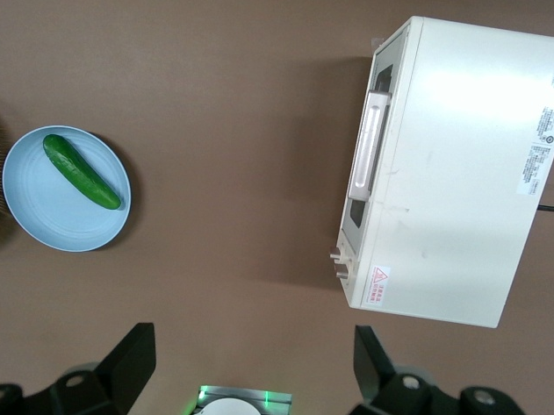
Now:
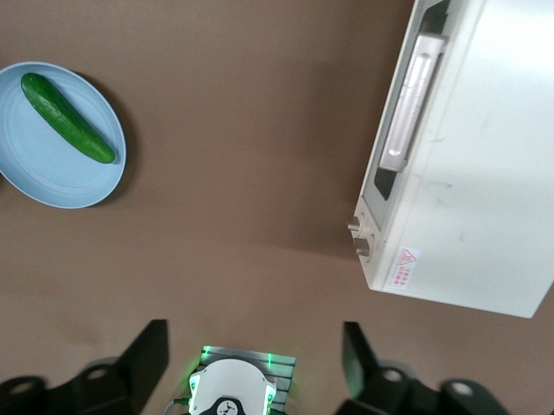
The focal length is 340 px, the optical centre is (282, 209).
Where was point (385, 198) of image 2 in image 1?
[358, 226]
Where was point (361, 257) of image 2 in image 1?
[342, 280]
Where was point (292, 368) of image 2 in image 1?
[289, 406]
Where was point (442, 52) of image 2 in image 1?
[388, 104]
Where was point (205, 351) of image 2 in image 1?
[203, 391]
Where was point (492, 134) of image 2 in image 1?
[435, 166]
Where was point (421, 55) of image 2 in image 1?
[372, 107]
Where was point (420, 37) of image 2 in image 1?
[370, 93]
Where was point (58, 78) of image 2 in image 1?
[75, 138]
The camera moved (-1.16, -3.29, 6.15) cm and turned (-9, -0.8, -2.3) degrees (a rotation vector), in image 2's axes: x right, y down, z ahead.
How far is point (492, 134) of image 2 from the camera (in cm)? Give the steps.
In image 1: (435, 166)
Lens distortion: small
Corrected for the turn = (435, 166) rotated by (9, 0.8, 2.3) degrees = (449, 116)
Disparity in x = 449 − 492 = -43 px
Pixels from centre = 449 − 282 = 167 px
Depth = (focal length × move right − pixels from centre × move ahead) / disparity = (340 × (-1.16) − 167 × 6.15) / (-43) = (-394.4 − 1027.05) / (-43) = -1421.45 / (-43) = 33.1 cm
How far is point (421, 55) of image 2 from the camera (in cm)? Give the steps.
In image 1: (372, 107)
Lens distortion: small
Corrected for the turn = (372, 107) rotated by (9, 0.8, 2.3) degrees = (388, 49)
Disparity in x = 388 − 421 = -33 px
Pixels from centre = 388 − 282 = 106 px
Depth = (focal length × move right − pixels from centre × move ahead) / disparity = (340 × (-1.16) − 106 × 6.15) / (-33) = (-394.4 − 651.9) / (-33) = -1046.3 / (-33) = 31.7 cm
